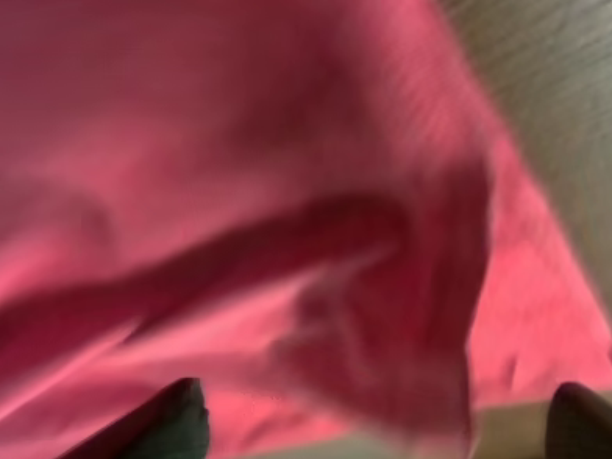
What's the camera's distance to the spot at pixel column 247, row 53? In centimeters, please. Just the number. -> 8.8
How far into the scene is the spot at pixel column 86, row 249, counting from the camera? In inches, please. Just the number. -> 5.2
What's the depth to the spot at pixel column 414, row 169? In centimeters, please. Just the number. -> 9.9
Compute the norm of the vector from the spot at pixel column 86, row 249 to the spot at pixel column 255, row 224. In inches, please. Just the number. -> 1.8
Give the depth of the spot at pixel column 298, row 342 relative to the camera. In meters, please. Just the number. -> 0.136
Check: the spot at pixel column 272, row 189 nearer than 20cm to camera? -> Yes.
